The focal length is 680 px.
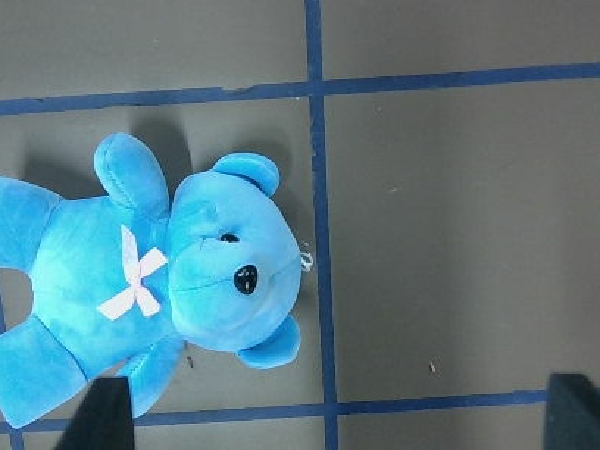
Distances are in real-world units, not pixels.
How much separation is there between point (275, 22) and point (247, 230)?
144 mm

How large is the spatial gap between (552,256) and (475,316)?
68 mm

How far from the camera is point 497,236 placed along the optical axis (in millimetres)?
478

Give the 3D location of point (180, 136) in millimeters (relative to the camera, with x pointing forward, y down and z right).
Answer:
(461, -61, -82)

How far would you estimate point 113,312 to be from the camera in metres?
0.41

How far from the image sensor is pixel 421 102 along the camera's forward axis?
463mm

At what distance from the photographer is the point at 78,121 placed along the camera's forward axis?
0.46 meters

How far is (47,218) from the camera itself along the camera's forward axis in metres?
0.42

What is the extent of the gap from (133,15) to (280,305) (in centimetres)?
21.5

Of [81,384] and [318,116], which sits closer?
[81,384]

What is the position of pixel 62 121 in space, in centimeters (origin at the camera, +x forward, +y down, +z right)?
(45.7, -7.0, -16.1)

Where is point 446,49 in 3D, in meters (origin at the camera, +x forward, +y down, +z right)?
(0.459, -0.118, 0.098)

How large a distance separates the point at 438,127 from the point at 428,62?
44 millimetres

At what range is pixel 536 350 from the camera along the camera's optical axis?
0.49m

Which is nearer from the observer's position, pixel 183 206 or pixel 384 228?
pixel 183 206

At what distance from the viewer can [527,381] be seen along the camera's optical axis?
0.49m

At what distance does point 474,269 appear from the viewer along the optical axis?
1.578 ft

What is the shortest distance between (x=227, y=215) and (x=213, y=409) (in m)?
0.16

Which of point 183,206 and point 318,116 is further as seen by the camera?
point 318,116

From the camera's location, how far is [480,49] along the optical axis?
18.10 inches

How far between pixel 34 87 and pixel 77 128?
1.54 inches
